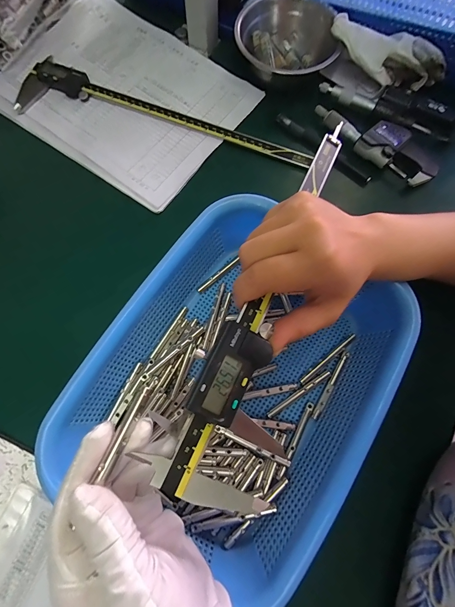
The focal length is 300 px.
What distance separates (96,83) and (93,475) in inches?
17.80

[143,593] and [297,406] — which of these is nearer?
[143,593]

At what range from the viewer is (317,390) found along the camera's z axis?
0.971 ft

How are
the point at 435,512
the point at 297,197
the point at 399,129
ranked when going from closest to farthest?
the point at 297,197
the point at 435,512
the point at 399,129

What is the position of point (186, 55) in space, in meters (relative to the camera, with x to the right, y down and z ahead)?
(-0.053, -0.325, 0.399)

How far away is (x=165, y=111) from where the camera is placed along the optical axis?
37.5cm

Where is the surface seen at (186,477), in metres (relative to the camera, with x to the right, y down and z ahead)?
(-0.022, 0.096, 0.168)

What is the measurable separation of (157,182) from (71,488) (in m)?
0.312

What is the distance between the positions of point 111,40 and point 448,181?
0.474 meters

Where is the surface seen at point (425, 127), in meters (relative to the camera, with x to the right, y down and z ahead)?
(0.238, -0.212, 0.365)

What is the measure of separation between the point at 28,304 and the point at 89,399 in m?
0.281

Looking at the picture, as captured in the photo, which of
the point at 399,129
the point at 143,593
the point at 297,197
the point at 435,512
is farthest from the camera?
the point at 399,129

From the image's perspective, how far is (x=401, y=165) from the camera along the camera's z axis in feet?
1.157

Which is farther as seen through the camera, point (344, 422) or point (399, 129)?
point (399, 129)

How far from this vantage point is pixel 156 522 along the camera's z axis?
189 millimetres

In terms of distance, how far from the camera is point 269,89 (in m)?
0.381

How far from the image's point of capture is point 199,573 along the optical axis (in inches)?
6.80

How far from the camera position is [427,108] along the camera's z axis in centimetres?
36.9

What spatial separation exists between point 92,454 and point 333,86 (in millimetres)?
452

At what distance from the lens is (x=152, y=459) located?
0.546ft

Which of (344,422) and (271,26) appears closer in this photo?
(344,422)

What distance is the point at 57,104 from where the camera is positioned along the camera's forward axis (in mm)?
381

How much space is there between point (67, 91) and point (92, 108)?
37 millimetres
